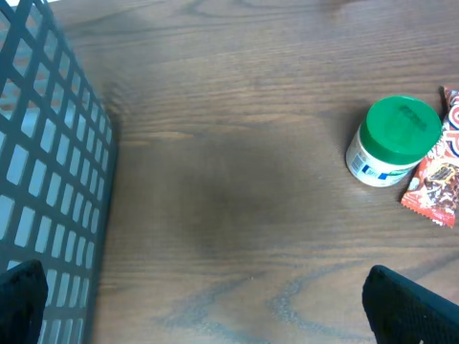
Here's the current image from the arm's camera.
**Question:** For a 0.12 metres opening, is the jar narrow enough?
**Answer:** yes

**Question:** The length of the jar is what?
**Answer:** about 0.100 metres

